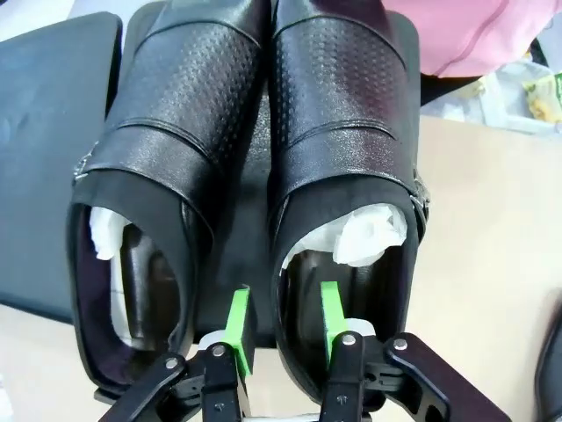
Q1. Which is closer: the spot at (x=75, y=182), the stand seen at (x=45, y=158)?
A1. In the comparison between the spot at (x=75, y=182) and the stand seen at (x=45, y=158), the closer to the camera is the spot at (x=75, y=182).

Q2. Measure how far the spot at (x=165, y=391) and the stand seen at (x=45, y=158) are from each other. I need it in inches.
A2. In the real scene, the spot at (x=165, y=391) and the stand seen at (x=45, y=158) are separated by 8.4 inches, point to point.

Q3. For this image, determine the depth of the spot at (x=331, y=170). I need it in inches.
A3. Seen from the camera, the spot at (x=331, y=170) lies at a depth of 4.6 inches.

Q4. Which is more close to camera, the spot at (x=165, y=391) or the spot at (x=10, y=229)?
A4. Of the spot at (x=165, y=391) and the spot at (x=10, y=229), the one in front from the camera's view is the spot at (x=165, y=391).

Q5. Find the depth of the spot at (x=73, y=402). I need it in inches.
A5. The spot at (x=73, y=402) appears at a camera distance of 10.7 inches.

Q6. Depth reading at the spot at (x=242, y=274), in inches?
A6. The picture puts the spot at (x=242, y=274) at a depth of 8.6 inches.

